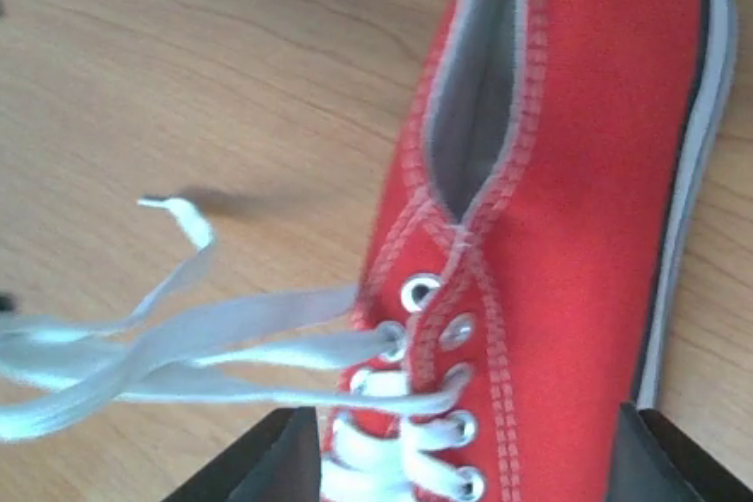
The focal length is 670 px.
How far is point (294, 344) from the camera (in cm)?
15.6
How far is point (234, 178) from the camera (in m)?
0.267
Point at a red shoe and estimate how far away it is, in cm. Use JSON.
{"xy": [555, 140], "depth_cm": 15.1}
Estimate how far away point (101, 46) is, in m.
0.312
